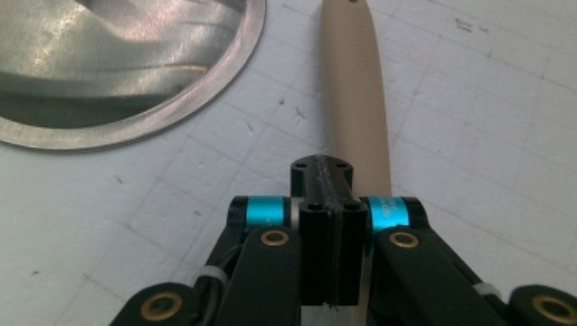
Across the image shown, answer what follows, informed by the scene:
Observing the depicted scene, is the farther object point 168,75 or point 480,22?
point 480,22

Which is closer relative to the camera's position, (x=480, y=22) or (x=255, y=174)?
(x=255, y=174)

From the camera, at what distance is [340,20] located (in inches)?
5.18

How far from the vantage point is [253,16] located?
0.499 feet

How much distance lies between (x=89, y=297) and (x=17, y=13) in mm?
126

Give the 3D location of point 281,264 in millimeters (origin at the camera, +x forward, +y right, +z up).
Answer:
(58, -1, -18)

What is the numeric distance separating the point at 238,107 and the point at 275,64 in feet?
0.088

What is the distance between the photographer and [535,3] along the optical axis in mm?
168

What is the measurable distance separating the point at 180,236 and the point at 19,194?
2.39 inches

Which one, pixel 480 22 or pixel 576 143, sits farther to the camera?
pixel 480 22

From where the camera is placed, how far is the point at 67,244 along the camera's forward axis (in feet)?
0.364

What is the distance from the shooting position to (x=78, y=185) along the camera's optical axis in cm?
11.9

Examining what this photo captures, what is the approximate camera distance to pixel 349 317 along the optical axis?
0.103 metres

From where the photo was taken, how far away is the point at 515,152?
0.435 ft

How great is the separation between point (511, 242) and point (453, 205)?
2.3 cm

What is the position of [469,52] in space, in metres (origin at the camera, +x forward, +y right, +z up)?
(0.153, 0.082, 0.050)

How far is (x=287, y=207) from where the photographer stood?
0.252 feet
